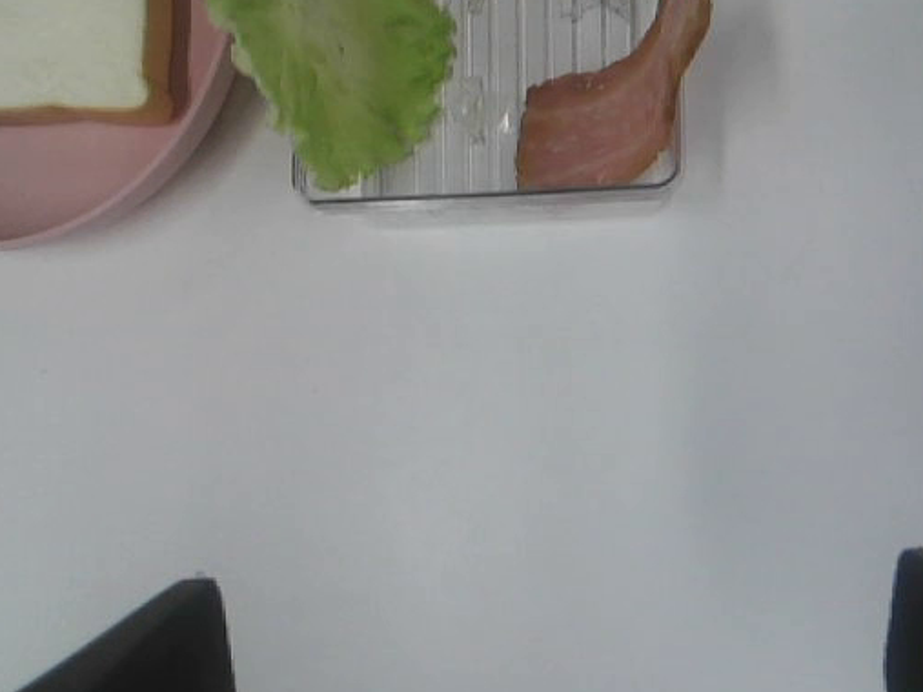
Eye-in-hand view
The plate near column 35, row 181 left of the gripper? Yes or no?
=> yes
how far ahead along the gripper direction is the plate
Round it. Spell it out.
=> twenty-eight centimetres
